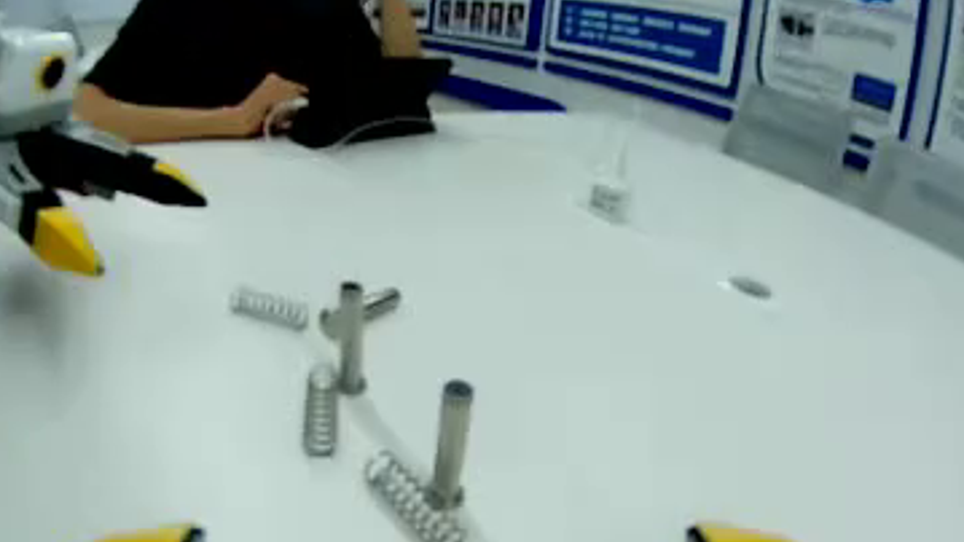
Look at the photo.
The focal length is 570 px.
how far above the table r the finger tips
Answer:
~6.9 cm.
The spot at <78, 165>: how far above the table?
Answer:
~8.5 cm.
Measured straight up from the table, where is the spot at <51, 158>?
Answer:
~9.1 cm.
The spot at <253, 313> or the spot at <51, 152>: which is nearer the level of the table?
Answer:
The spot at <253, 313>.
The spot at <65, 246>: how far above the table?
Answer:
~7.3 cm.
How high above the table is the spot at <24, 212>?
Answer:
~8.7 cm.
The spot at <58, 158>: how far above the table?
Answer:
~9.0 cm.
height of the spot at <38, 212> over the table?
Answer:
~8.7 cm.
